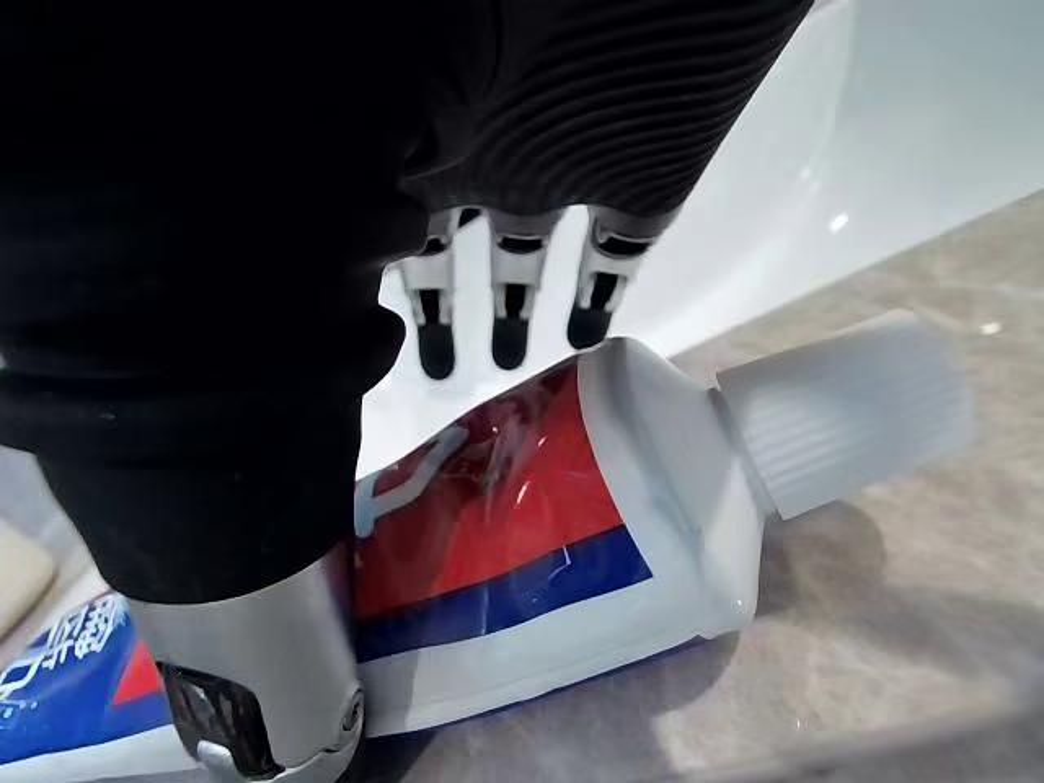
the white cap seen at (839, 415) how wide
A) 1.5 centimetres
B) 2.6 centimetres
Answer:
B)
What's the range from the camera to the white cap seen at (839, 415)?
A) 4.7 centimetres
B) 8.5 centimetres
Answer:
B)
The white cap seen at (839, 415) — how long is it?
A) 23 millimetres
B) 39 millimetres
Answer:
B)
